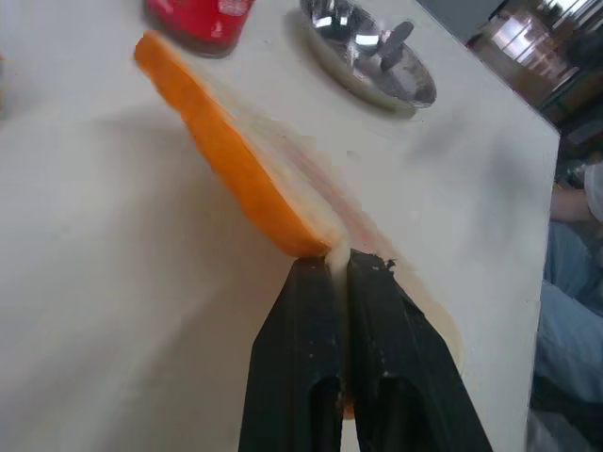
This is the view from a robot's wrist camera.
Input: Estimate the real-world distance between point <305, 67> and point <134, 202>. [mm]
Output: 202
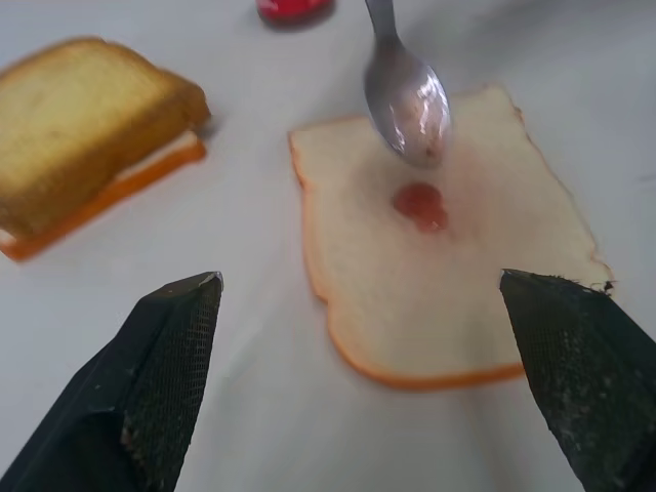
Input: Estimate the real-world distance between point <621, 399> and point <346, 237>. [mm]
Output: 115
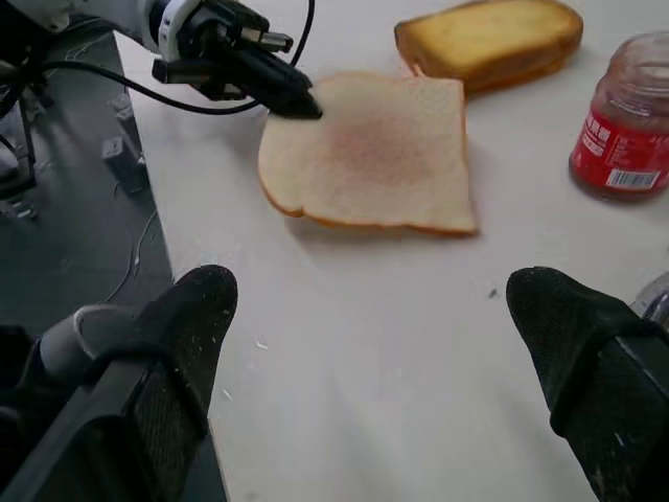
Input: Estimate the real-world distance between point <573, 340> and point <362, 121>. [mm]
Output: 247
